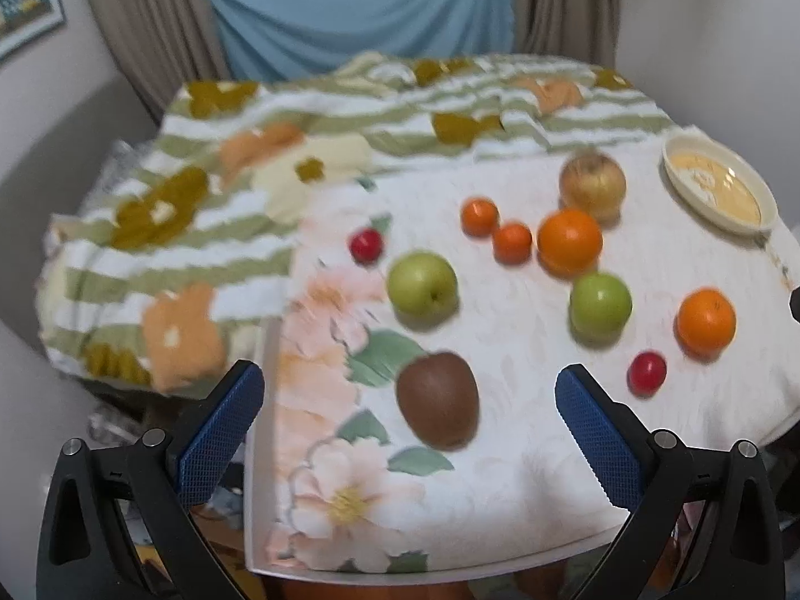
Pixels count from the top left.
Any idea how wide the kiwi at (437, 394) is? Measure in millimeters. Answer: 50 millimeters
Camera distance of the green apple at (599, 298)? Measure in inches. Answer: 8.6 inches
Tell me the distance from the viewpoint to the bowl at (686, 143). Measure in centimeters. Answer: 36.6 centimeters
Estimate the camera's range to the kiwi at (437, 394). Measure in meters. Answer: 0.201 meters
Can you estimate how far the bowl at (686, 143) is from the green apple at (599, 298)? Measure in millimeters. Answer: 372 millimeters
